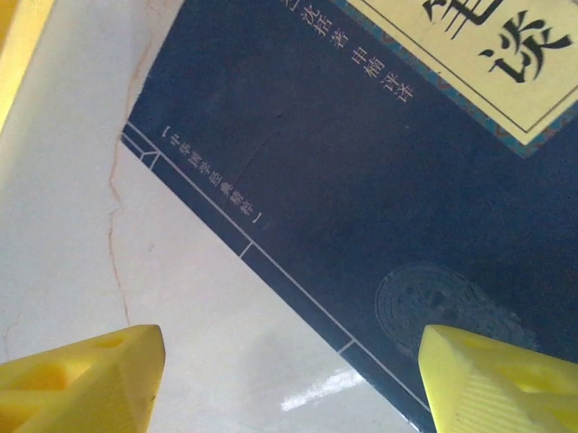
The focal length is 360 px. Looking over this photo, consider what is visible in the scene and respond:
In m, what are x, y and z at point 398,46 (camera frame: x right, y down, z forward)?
(0.030, -0.046, 0.094)

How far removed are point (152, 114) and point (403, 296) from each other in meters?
0.108

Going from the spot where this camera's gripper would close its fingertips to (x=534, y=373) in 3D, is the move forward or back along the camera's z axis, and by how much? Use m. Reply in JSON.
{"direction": "back", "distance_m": 0.024}

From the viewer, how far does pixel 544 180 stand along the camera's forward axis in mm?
90

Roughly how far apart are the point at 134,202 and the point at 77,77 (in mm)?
57

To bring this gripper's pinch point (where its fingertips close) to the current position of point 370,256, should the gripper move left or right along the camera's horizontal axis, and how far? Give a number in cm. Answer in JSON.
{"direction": "right", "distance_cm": 2.5}

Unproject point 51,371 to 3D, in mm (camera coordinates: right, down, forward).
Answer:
(-48, 31, 71)

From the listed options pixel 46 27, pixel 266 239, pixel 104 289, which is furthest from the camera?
pixel 104 289

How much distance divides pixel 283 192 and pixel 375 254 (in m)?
0.036

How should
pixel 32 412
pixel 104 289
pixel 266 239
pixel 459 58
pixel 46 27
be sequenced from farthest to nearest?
1. pixel 104 289
2. pixel 46 27
3. pixel 266 239
4. pixel 459 58
5. pixel 32 412

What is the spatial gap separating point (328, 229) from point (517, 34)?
7.1 centimetres

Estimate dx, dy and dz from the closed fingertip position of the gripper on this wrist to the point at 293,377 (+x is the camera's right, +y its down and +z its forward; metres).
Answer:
(0.001, 0.031, 0.048)

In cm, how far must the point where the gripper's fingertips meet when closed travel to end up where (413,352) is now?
4.7

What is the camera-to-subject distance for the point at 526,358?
7.1cm

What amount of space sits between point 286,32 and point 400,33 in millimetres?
32

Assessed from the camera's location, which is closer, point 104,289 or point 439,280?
point 439,280

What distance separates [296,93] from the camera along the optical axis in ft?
0.351

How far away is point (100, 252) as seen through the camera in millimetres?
166

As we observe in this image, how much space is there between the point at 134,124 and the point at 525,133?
126mm

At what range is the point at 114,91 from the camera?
14.1cm

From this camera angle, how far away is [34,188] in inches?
6.76

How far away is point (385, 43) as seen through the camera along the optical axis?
95mm

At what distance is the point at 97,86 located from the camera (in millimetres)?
143

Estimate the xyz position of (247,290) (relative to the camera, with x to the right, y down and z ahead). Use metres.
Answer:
(-0.016, 0.029, 0.140)

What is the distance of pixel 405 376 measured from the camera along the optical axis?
0.119 metres

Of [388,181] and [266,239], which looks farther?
[266,239]

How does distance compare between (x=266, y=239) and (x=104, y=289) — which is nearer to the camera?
(x=266, y=239)
